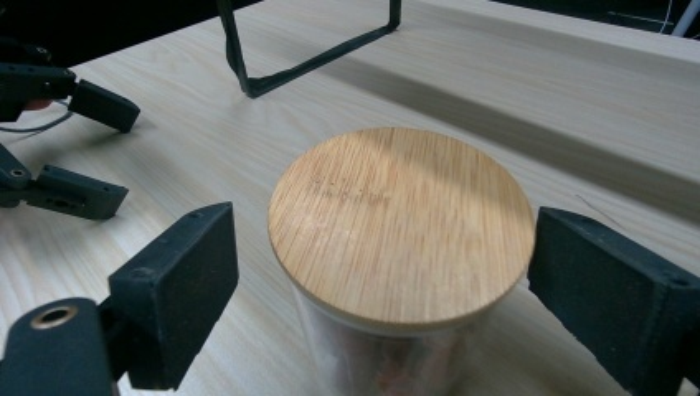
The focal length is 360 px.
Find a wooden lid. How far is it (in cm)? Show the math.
Position in the image: (402, 223)
Edge pixels: (269, 230), (534, 230)
Apparent size = 534 - 269 = 265 px
True size ≈ 6.3 cm
Distance = focal length · true size / apparent size = 360 · 6.3 / 265 = 8.6 cm
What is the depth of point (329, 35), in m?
0.394
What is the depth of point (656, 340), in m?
0.062
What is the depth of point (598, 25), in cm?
39.5
